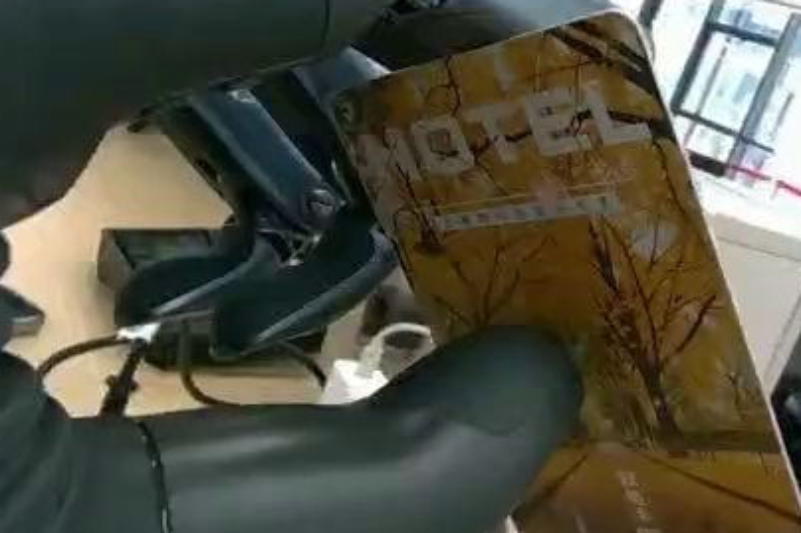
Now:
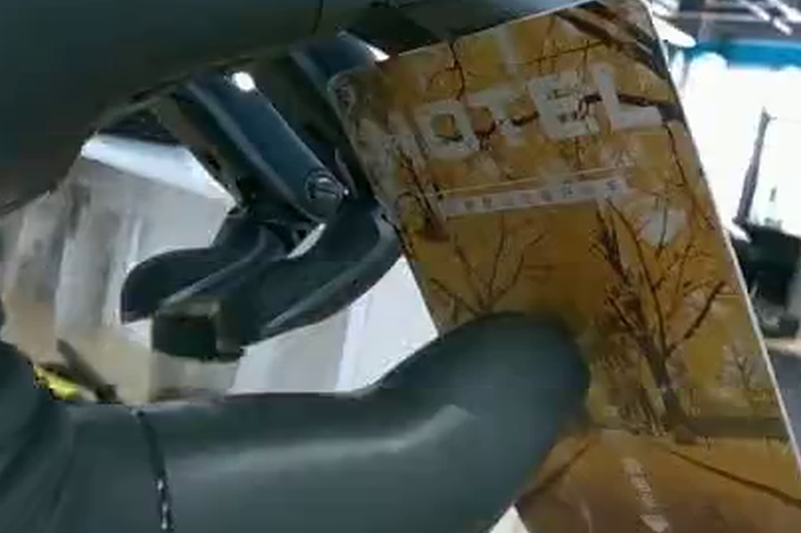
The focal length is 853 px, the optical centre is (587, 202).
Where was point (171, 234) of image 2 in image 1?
hidden
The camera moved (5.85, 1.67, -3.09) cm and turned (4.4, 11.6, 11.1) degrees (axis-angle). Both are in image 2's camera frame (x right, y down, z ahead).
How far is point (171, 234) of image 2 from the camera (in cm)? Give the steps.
Same point in image 1: hidden, so can't triangulate
Depth by eye ≈ 101.5 cm
